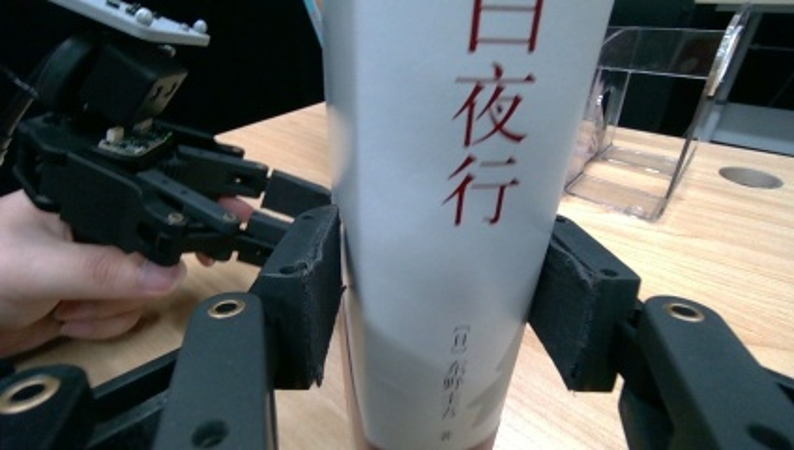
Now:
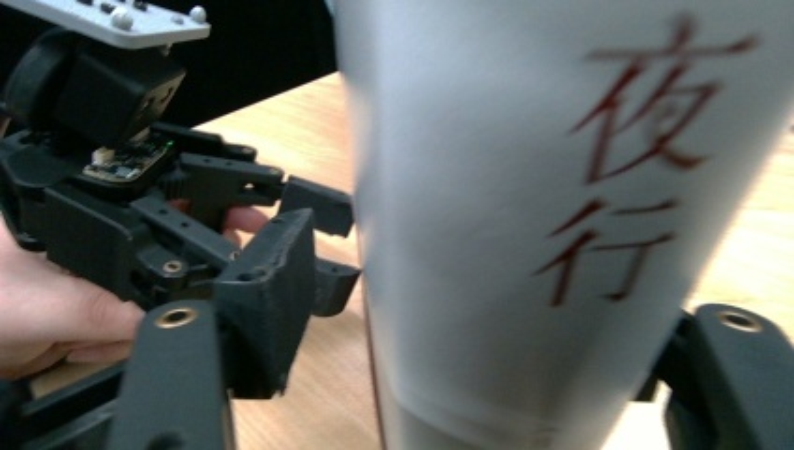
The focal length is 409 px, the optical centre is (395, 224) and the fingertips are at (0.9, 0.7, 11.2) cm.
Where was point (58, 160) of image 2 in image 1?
[76, 137]
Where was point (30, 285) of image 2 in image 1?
[41, 246]
